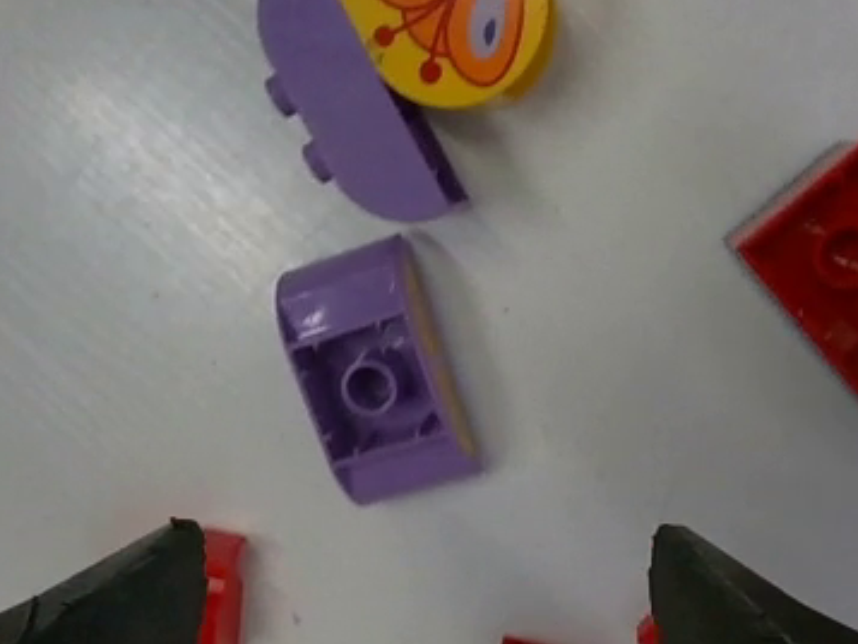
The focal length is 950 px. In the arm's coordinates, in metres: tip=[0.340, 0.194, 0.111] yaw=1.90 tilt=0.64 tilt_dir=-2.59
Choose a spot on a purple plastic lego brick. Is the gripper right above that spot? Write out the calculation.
Purple plastic lego brick: pixel (376, 145)
Spot straight below the gripper: (500, 406)
Error right in the image ≈ -0.022 m
Error up in the image ≈ 0.063 m
Image right, in the arm's axes = (cos(yaw), sin(yaw)) = (cos(1.90), sin(1.90)) = (-0.323, 0.946)
Image up, in the arm's axes = (-sin(yaw), cos(yaw)) = (-0.946, -0.323)
Move = error right · image right + error up · image up = -0.022 · (-0.323, 0.946) + 0.063 · (-0.946, -0.323) = (-0.052, -0.041) m
Target = tip + move = (0.340, 0.194) + (-0.052, -0.041) = (0.288, 0.153) m
Length of the move = √((-0.052)² + (-0.041)²) = 0.066 m
Lined up (within 0.02 m)? 0.066 ≥ 0.02, so no
